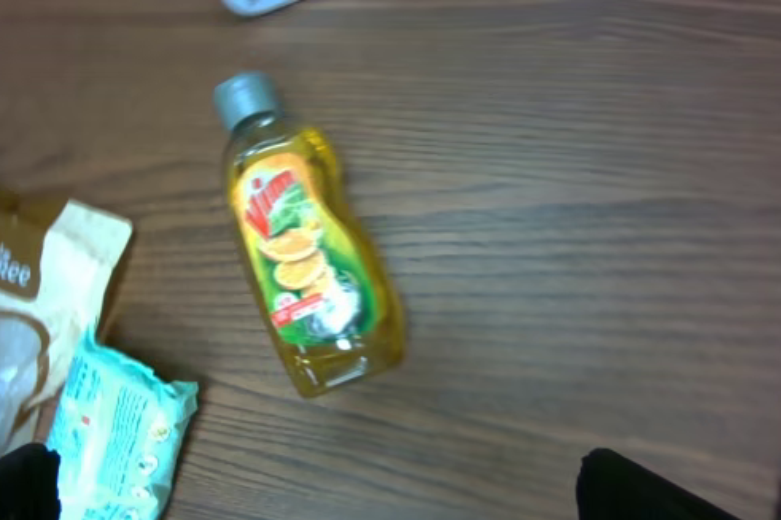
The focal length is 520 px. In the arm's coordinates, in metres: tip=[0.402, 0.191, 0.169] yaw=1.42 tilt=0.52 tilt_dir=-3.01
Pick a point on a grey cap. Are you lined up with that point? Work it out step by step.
Grey cap: pixel (245, 94)
Spot straight below the gripper: (387, 375)
Error right in the picture ≈ -0.069 m
Error up in the picture ≈ 0.142 m
Picture right, in the arm's axes = (cos(yaw), sin(yaw)) = (cos(1.42), sin(1.42)) = (0.150, 0.989)
Picture up, in the arm's axes = (-sin(yaw), cos(yaw)) = (-0.989, 0.150)
Move = error right × picture right + error up × picture up = -0.069 × (0.150, 0.989) + 0.142 × (-0.989, 0.150) = (-0.151, -0.047) m
Goal = tip + move = (0.402, 0.191) + (-0.151, -0.047) = (0.251, 0.144) m
Distance to move = √((-0.151)² + (-0.047)²) = 0.158 m
Lined up (within 0.02 m)? 0.158 ≥ 0.02, so no
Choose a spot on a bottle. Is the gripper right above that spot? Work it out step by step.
Bottle: pixel (326, 299)
Spot straight below the gripper: (387, 375)
Error right in the picture ≈ -0.025 m
Error up in the picture ≈ 0.038 m
Picture right, in the arm's axes = (cos(yaw), sin(yaw)) = (cos(1.42), sin(1.42)) = (0.150, 0.989)
Picture up, in the arm's axes = (-sin(yaw), cos(yaw)) = (-0.989, 0.150)
Move = error right × picture right + error up × picture up = -0.025 × (0.150, 0.989) + 0.038 × (-0.989, 0.150) = (-0.041, -0.019) m
Goal = tip + move = (0.402, 0.191) + (-0.041, -0.019) = (0.361, 0.172) m
Distance to move = √((-0.041)² + (-0.019)²) = 0.045 m
Lined up (within 0.02 m)? 0.045 ≥ 0.02, so no
